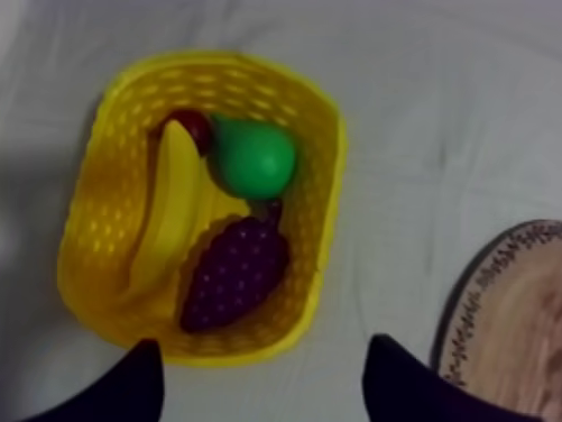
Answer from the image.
Prompt: Tell me the width of the basket in the real world. Use cm. Tell me briefly.
Response: 18.7 cm

Prompt: If I'm looking through this camera, how far away is the basket? Use cm. Tell me briefly.
Response: Close to 33.1 cm.

